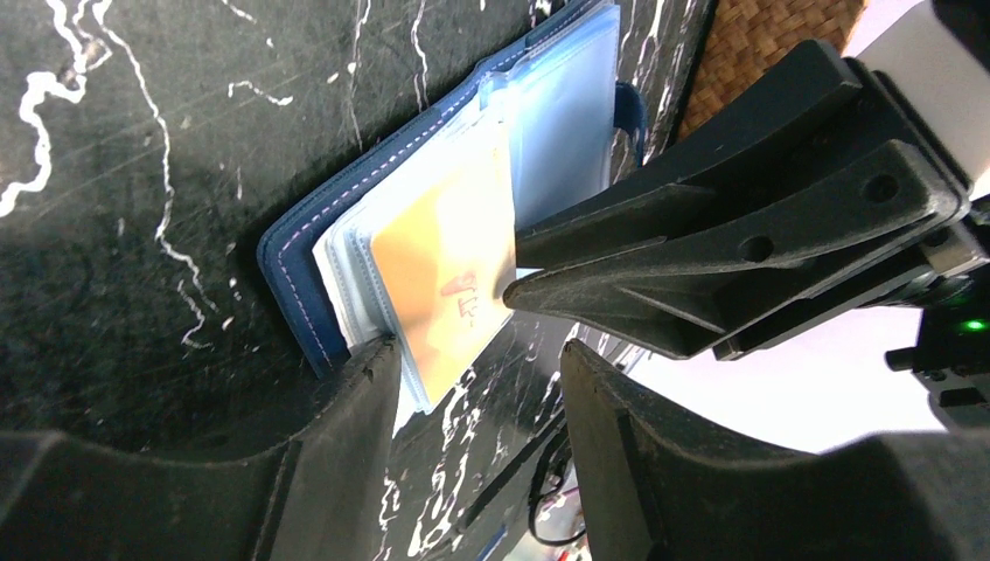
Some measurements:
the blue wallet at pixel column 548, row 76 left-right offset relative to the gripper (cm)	right: 2.2
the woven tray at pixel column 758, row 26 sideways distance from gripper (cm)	right: 17.1
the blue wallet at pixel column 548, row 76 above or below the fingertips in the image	above
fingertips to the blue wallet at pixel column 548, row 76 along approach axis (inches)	2.7
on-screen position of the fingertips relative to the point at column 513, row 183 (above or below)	below
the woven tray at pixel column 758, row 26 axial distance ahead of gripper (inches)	9.4
